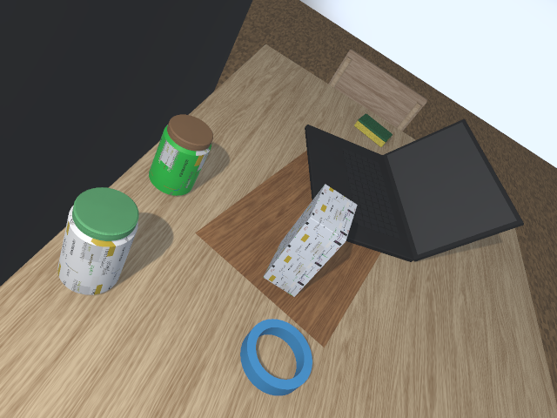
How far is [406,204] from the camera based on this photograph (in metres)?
1.01

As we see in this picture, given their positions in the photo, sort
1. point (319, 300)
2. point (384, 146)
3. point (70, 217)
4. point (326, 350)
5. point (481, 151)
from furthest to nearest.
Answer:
1. point (384, 146)
2. point (481, 151)
3. point (319, 300)
4. point (326, 350)
5. point (70, 217)

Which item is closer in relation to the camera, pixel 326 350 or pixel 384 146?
pixel 326 350

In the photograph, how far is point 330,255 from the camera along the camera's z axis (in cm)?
63.3

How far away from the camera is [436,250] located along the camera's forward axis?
0.90 meters

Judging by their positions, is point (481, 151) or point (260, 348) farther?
point (481, 151)

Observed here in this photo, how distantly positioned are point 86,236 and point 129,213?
0.05m

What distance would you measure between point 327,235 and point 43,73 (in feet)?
1.38

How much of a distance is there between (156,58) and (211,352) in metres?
0.56

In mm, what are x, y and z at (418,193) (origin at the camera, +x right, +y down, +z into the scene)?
(332, -36, 1015)

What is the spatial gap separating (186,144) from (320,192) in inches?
8.62

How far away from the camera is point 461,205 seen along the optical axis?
931 millimetres

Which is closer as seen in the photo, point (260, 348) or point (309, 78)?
point (260, 348)

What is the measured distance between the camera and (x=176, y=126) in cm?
66.3

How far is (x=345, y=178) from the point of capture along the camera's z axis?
99.7 cm

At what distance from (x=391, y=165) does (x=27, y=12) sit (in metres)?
0.88

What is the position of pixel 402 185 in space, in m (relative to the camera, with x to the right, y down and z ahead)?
(0.307, -0.057, 1.056)

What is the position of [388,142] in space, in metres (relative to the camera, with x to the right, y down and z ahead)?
(0.325, -0.196, 1.260)

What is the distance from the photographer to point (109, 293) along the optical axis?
569 mm

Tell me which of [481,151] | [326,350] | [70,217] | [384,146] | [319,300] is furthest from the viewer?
[384,146]

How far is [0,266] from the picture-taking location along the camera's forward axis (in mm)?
708

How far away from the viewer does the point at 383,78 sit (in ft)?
6.33

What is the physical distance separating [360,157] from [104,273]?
74.5 centimetres
